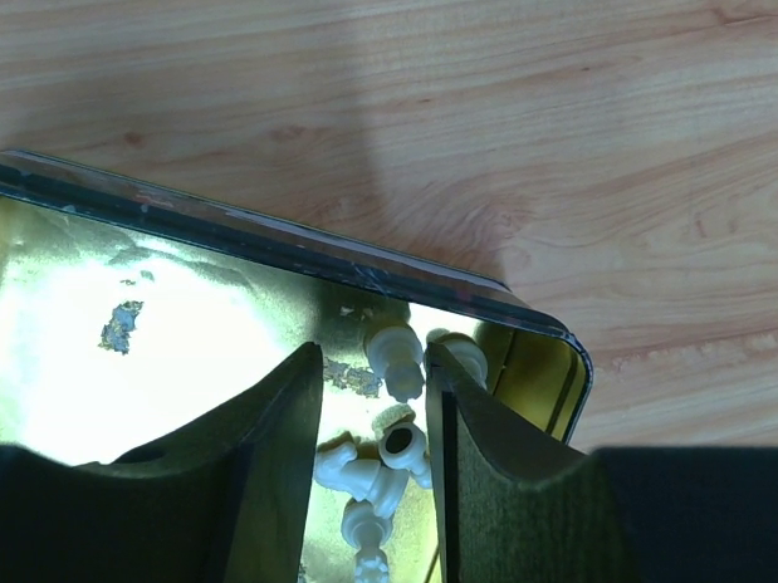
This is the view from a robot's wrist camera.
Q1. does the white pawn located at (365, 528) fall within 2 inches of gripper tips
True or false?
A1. False

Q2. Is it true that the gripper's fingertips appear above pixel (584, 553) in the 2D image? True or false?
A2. True

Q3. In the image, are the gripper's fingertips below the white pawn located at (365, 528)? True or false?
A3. False

